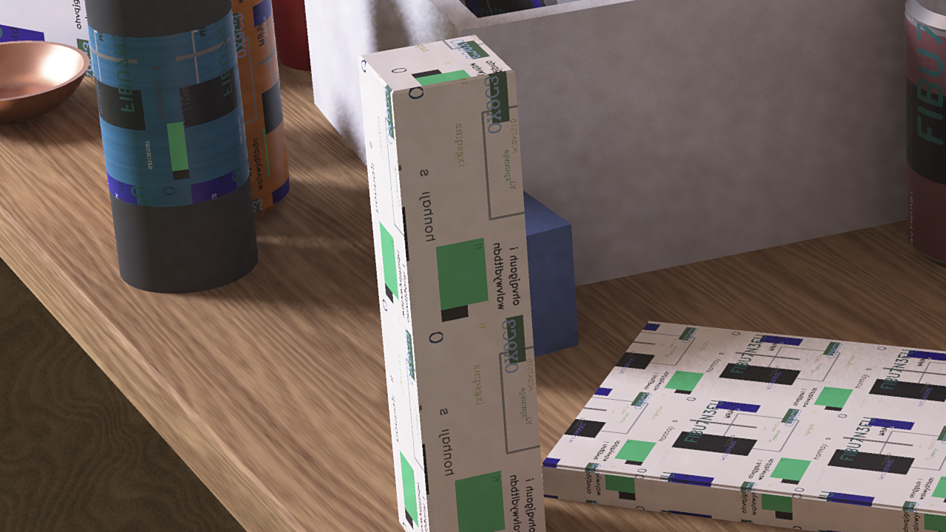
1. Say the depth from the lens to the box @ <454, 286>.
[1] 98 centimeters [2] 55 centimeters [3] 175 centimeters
1
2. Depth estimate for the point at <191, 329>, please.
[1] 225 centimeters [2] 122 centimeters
2
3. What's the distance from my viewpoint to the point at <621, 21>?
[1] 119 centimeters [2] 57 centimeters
1
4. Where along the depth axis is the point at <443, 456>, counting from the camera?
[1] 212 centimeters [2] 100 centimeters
2
